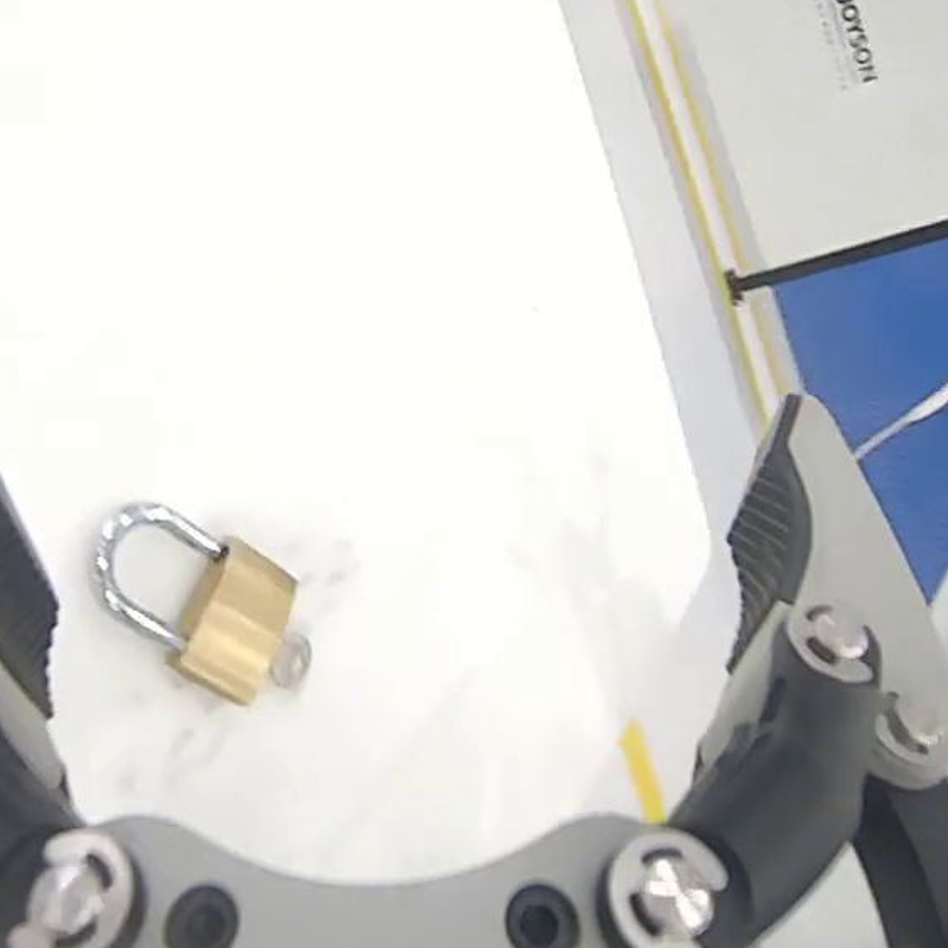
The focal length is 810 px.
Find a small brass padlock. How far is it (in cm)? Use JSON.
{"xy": [231, 636], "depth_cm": 26.4}
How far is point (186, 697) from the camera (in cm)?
25.6
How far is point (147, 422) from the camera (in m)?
0.26
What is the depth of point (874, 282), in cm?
276.4
